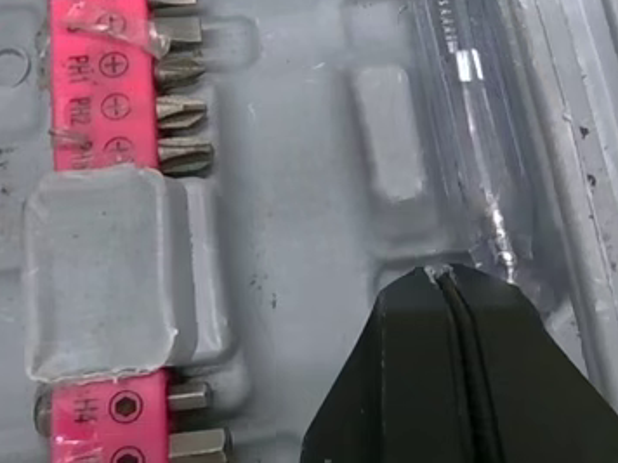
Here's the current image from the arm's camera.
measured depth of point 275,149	121 millimetres
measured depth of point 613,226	95 millimetres
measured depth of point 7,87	132 millimetres
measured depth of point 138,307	102 millimetres
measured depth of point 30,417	114 millimetres
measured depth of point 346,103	122 millimetres
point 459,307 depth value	81 millimetres
